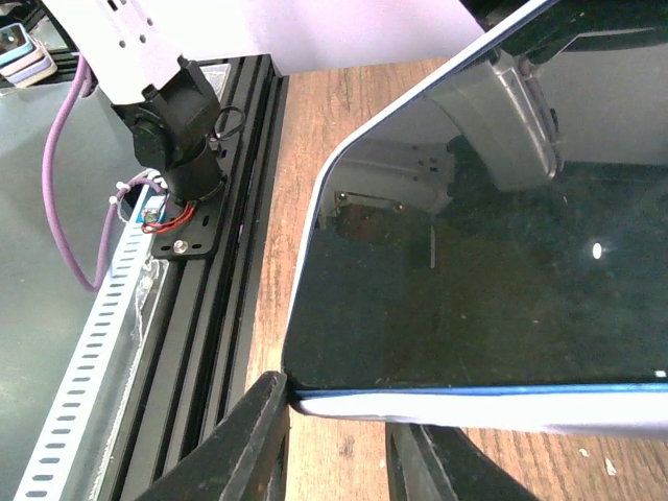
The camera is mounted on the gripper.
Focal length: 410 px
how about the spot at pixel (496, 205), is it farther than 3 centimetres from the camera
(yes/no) yes
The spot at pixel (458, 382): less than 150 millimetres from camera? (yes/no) yes
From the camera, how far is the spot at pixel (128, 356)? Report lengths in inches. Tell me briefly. From the lens, the spot at pixel (128, 356) is about 15 inches away.
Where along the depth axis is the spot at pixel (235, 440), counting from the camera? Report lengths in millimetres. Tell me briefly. The distance from the camera to the spot at pixel (235, 440) is 66 millimetres.
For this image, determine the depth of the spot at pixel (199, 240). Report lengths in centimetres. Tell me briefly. The distance from the camera to the spot at pixel (199, 240) is 43 centimetres.
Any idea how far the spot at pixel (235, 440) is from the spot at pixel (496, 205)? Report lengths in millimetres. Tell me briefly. Straight-line distance, the spot at pixel (235, 440) to the spot at pixel (496, 205): 66 millimetres.
